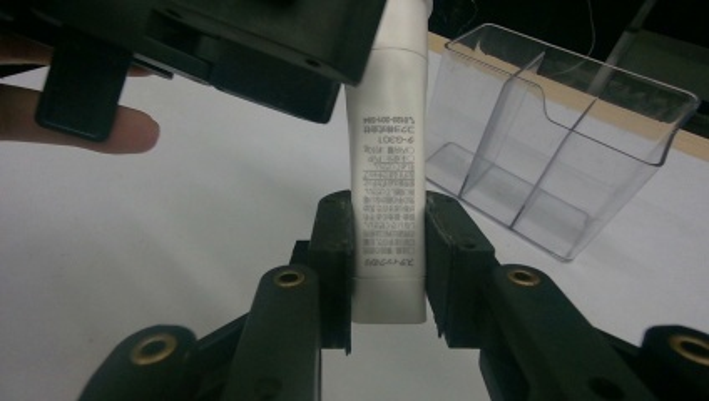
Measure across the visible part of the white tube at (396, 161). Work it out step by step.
Real span ≈ 1.7 cm
Edges: (350, 161), (424, 162)
Span in the image = √((424 - 350)² + (162 - 161)²) = 74 px
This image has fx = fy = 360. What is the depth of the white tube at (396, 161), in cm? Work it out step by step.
Distance = focal length × real span / span in the image = 360 × 1.7 / 74 = 8.3 cm
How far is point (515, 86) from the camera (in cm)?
19.7
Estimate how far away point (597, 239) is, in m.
0.253
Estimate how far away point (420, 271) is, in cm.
8.3
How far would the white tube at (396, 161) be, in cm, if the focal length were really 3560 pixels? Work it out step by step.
Distance = focal length × real span / span in the image = 3560 × 1.7 / 74 = 81.8 cm
